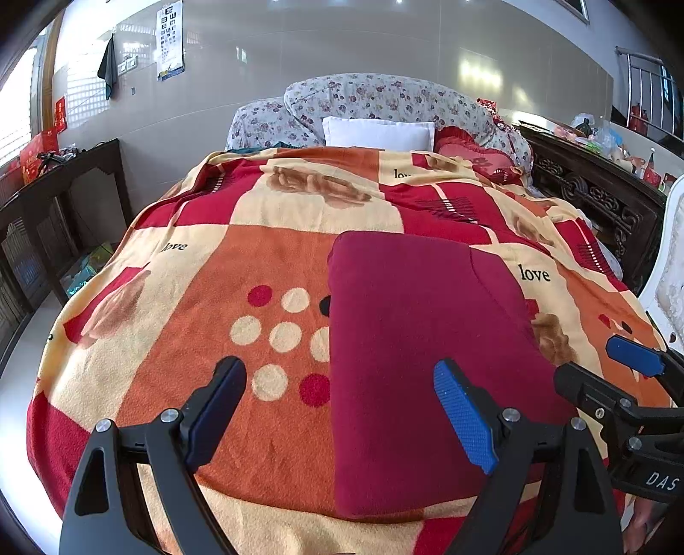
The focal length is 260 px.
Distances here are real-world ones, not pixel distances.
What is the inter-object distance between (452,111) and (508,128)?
12.61 inches

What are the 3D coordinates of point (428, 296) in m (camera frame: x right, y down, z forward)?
(0.071, 0.007, 0.203)

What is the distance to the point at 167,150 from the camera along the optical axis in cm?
112.4

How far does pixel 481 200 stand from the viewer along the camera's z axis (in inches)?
18.22

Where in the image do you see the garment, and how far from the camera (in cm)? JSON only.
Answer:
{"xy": [427, 362], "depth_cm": 15.9}

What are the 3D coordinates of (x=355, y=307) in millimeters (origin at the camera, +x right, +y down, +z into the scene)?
(11, 15, 200)

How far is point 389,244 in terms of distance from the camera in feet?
0.848

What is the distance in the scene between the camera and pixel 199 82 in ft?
2.973

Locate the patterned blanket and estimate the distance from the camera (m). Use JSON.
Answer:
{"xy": [193, 340], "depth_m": 0.229}

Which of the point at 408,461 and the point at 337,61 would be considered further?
the point at 337,61

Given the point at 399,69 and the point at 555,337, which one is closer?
the point at 555,337

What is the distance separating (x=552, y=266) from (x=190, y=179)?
73.4cm

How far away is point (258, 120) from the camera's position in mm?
834

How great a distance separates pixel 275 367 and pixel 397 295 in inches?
4.87

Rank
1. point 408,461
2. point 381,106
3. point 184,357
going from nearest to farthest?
point 408,461 < point 184,357 < point 381,106

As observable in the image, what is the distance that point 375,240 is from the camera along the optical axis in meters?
0.264

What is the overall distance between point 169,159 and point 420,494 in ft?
5.629

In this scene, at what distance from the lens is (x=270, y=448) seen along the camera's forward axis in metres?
0.165

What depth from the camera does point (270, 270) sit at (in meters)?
0.314
